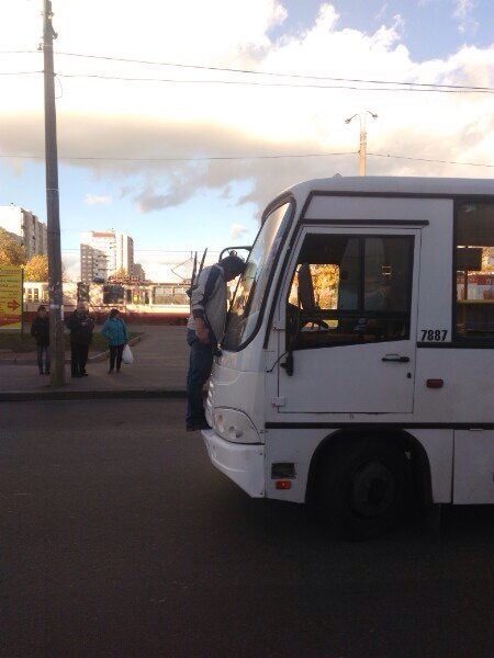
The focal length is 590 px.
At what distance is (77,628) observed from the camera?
10.5ft

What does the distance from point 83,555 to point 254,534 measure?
4.17 ft

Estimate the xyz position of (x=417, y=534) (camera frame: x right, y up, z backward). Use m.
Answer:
(1.31, -1.58, -4.51)

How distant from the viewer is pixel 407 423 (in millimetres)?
4199

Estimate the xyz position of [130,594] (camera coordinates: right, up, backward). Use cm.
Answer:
(-71, -162, -358)

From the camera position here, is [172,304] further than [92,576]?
Yes

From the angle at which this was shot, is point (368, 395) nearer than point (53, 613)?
No

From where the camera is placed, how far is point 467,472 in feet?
13.9

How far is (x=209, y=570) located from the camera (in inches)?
154

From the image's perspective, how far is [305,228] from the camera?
418 centimetres

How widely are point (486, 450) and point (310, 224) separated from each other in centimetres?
207

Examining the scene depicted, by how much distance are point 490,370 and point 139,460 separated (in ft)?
13.6

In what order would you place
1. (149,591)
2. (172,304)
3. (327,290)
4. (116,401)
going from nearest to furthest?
1. (149,591)
2. (327,290)
3. (116,401)
4. (172,304)

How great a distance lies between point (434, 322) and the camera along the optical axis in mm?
4223

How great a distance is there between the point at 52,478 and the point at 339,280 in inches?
148

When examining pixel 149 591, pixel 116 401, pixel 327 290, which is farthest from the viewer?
pixel 116 401

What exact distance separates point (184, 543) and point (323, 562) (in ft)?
3.41

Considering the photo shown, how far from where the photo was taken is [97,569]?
392cm

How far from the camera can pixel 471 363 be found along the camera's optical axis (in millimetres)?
4242

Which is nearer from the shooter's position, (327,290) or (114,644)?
(114,644)

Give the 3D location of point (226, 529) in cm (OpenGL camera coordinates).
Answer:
(-16, -159, -466)

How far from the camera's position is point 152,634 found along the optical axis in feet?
10.3

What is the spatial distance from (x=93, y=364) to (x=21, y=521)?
12.8 m
